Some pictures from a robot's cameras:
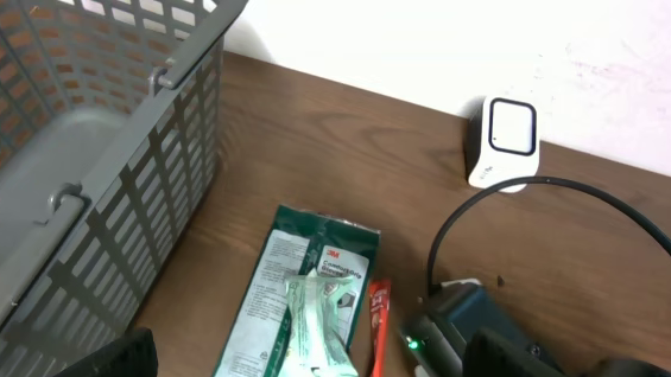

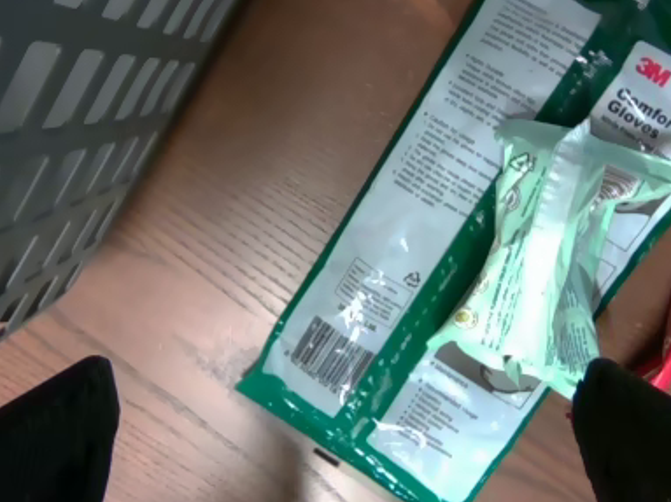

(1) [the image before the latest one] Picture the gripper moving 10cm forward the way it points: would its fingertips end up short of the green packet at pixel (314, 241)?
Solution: yes
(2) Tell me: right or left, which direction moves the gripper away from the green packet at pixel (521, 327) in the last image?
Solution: left
